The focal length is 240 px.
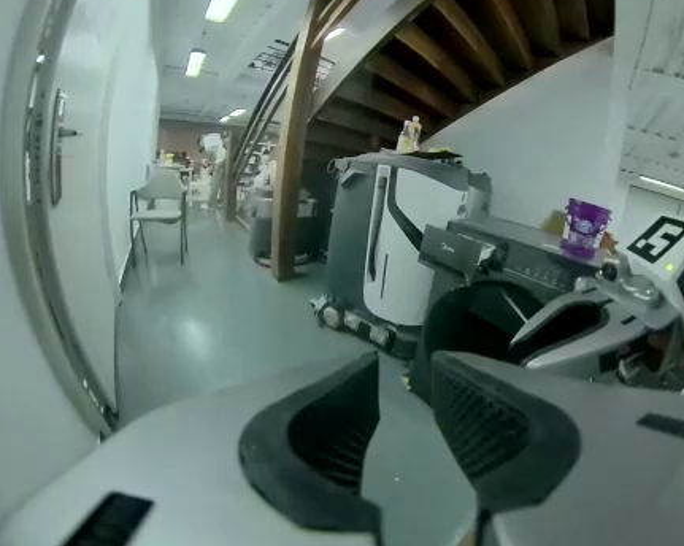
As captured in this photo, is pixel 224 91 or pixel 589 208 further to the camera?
pixel 224 91

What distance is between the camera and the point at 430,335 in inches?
37.56

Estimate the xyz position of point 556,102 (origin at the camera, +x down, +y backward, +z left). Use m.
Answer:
(-1.384, -1.133, -1.698)

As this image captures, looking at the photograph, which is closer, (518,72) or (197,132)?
(518,72)

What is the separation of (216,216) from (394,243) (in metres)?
3.448

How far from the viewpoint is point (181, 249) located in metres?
2.230

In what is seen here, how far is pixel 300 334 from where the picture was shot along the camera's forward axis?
5.118 feet

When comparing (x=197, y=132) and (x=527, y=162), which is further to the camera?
(x=197, y=132)

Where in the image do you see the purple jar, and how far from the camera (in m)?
(586,227), 0.531 m

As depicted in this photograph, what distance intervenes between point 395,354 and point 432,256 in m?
0.811

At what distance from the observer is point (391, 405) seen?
1.117 m

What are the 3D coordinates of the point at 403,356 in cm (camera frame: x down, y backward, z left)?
(47.9, -131.3, -33.2)

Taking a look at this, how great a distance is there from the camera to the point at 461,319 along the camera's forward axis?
81.8 cm

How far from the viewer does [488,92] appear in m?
1.531

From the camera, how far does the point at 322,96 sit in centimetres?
148.4

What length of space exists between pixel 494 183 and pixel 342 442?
7.484 feet

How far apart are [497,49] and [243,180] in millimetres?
3403

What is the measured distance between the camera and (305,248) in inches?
97.59
